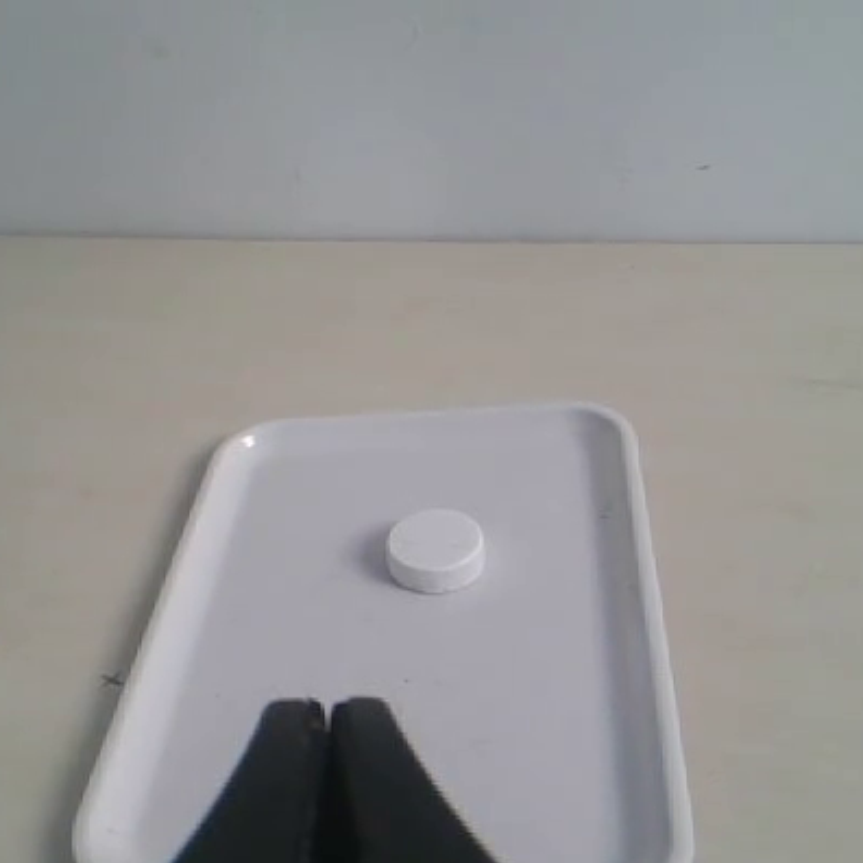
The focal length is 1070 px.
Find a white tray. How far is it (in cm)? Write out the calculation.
Pixel: (526, 685)
Opposite edges: (134, 666), (667, 666)
Size in pixels = 667 − 134 = 533 px
Physical size ≈ 19.8 cm
Depth = focal length × physical size ÷ size in pixels = 1070 × 19.8 ÷ 533 = 39.7 cm
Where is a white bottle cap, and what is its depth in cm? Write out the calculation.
Pixel: (439, 543)
Opposite edges: (389, 552), (484, 552)
Size in pixels = 484 − 389 = 95 px
Physical size ≈ 3.9 cm
Depth = focal length × physical size ÷ size in pixels = 1070 × 3.9 ÷ 95 = 43.9 cm
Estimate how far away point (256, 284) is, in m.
0.684
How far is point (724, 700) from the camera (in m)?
0.374
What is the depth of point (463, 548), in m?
0.432
